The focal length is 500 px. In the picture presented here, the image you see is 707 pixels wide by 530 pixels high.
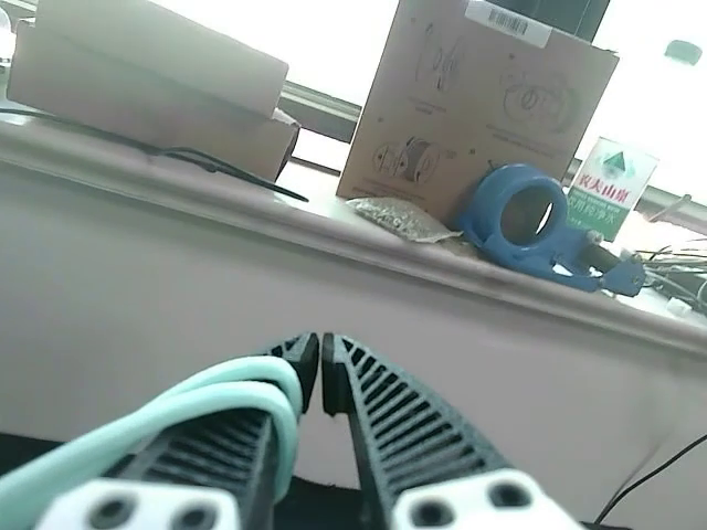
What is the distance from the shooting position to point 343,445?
421 mm

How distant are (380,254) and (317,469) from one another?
0.646 ft

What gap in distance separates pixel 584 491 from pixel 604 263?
0.249m

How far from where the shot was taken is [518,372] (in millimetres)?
446

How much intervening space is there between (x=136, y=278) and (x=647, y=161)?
1.646 ft

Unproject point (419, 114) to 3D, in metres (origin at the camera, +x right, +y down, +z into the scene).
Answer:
(0.045, -0.129, 0.427)

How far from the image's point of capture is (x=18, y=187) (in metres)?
0.300

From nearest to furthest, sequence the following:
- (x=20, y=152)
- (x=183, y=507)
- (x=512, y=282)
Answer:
(x=183, y=507), (x=20, y=152), (x=512, y=282)

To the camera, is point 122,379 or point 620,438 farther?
point 620,438

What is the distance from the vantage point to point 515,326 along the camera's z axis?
426 millimetres

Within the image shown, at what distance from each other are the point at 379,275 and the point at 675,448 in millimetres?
398

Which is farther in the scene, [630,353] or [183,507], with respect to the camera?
[630,353]

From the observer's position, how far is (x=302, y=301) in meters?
0.374

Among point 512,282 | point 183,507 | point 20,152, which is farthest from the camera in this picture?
point 512,282

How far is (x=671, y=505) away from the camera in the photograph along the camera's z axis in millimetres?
564

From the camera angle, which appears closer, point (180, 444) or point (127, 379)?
point (180, 444)

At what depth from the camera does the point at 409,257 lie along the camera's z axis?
375 millimetres

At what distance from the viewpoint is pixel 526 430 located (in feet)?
1.552

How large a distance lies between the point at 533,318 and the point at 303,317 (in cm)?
19.7

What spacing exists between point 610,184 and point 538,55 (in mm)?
189

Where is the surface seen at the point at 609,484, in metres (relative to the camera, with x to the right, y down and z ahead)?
(0.256, 0.232, 0.529)

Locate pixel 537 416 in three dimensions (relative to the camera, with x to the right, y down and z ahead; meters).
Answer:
(0.160, 0.142, 0.469)

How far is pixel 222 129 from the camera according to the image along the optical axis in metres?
0.355
